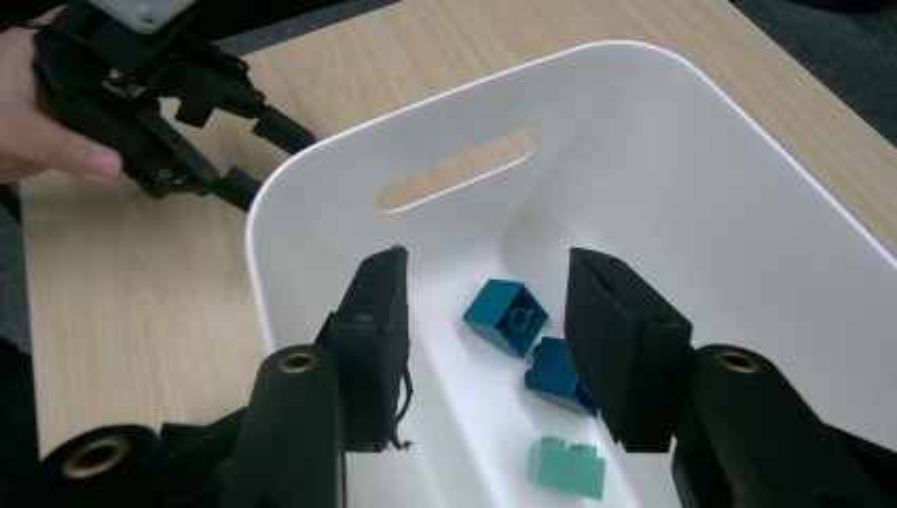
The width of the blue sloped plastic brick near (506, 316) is 40 millimetres.
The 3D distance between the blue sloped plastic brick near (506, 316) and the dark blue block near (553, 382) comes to 43 millimetres.
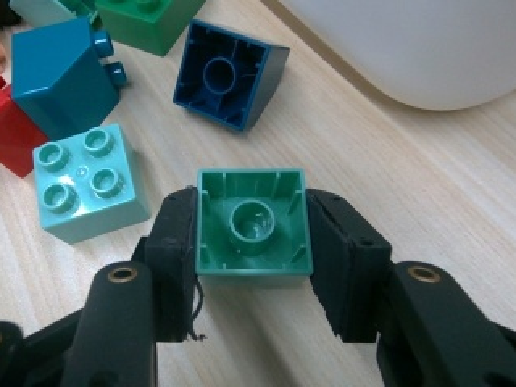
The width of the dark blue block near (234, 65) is 36 millimetres.
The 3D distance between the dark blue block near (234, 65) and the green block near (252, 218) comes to 59 millimetres.
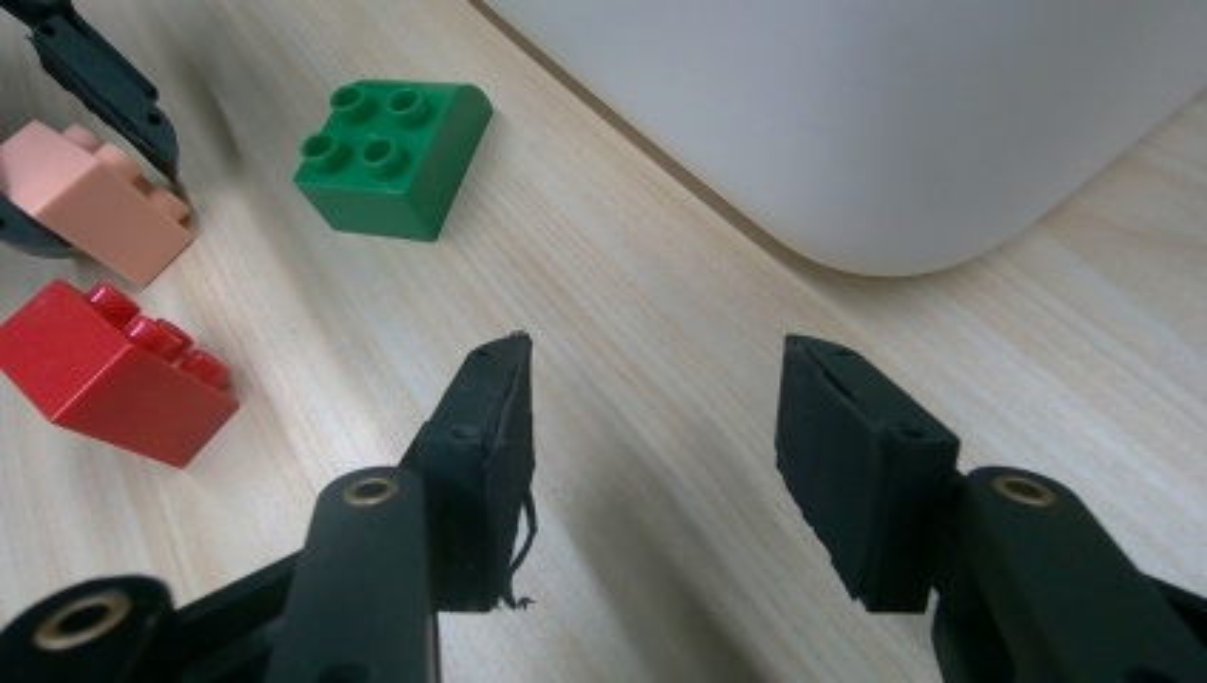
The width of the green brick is 37 millimetres.
